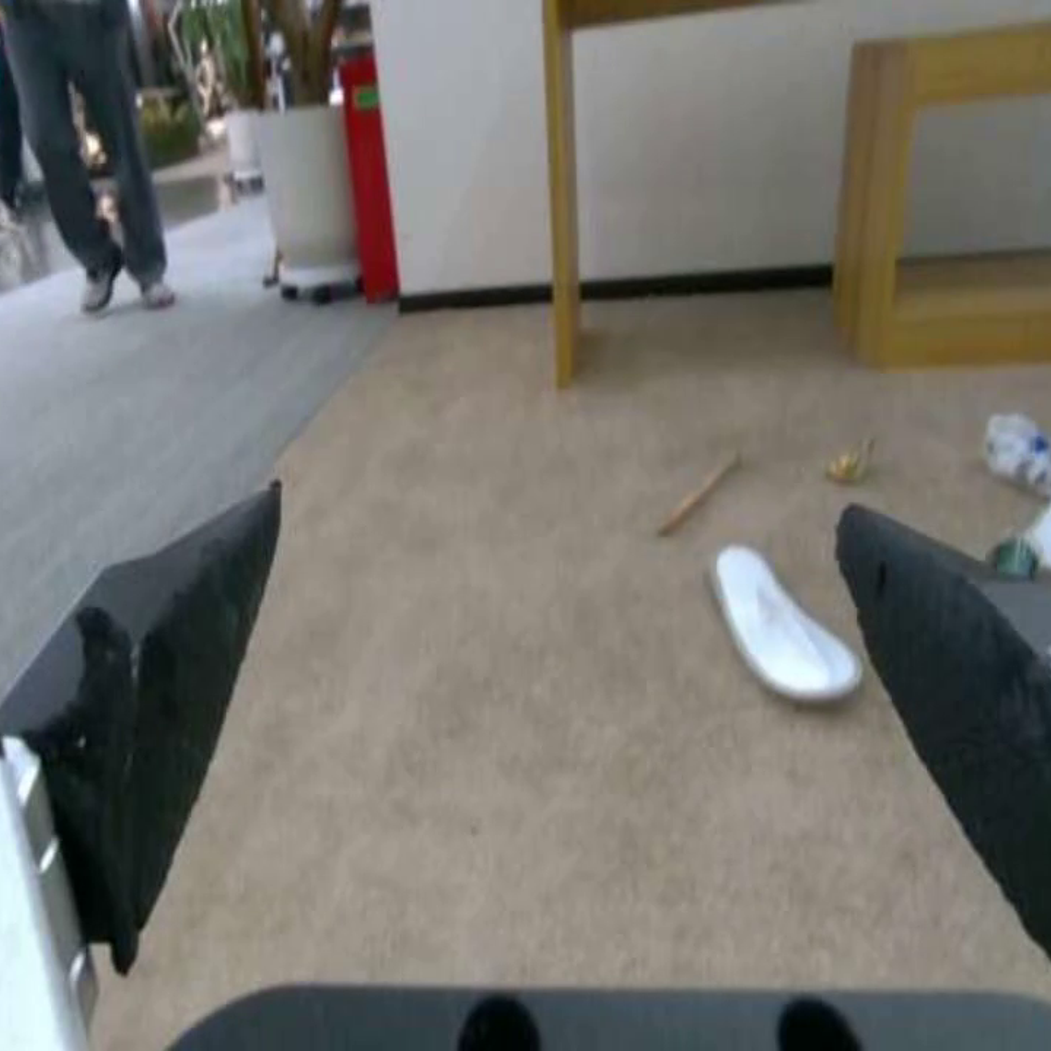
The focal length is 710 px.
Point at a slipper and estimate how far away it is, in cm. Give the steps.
Location: (783, 641)
Edge pixels: (745, 661), (801, 608)
Size in the image = √((801 - 745)² + (661 - 608)²) = 77 px
Real size ≈ 9.2 cm
Depth = focal length · real size / size in the image = 710 · 9.2 / 77 = 84.8 cm
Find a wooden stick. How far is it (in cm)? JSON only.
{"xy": [699, 492], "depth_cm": 111.4}
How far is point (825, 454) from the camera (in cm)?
119.9
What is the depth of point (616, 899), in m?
0.612
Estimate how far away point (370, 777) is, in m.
0.747
